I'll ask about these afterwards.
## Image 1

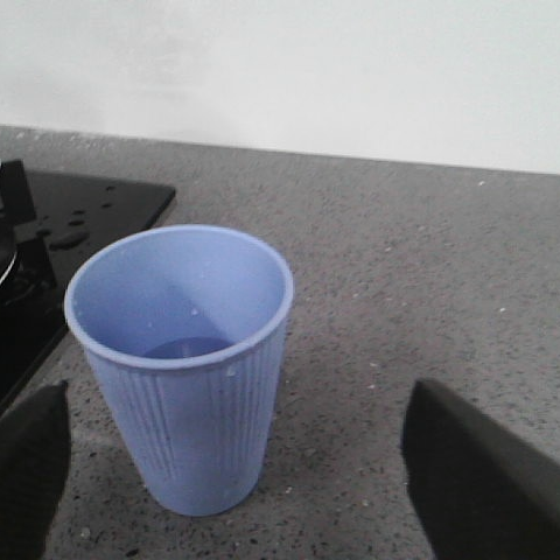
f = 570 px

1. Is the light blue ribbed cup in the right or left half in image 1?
left
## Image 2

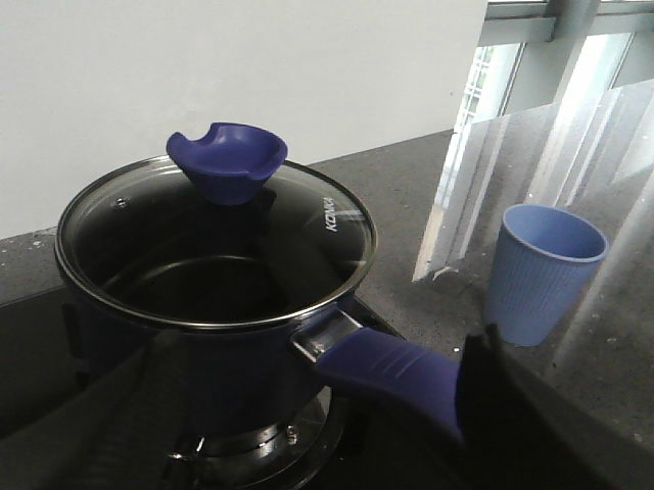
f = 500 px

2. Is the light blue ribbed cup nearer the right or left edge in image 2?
right
